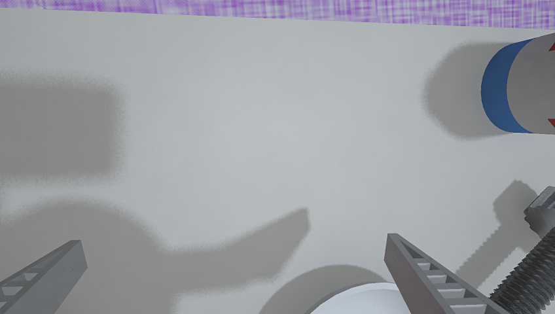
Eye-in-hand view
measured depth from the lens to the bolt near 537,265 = 15.6 cm
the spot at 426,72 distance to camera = 15.8 cm
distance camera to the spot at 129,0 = 12.7 cm
